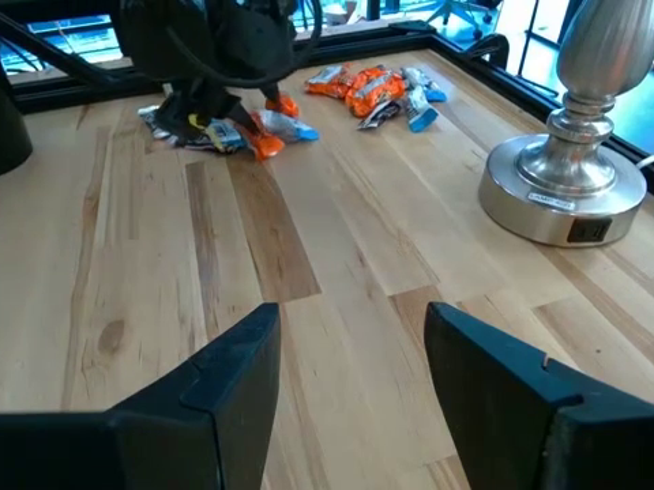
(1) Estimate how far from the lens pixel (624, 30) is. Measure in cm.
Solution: 29.0 centimeters.
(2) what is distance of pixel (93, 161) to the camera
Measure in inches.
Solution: 19.4 inches.
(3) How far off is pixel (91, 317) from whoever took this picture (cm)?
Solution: 32.2 centimeters.
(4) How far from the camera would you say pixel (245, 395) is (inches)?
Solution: 2.8 inches.
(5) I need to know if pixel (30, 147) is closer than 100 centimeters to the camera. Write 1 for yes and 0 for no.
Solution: 1
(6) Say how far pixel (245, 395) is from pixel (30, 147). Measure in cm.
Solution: 57.5 centimeters.
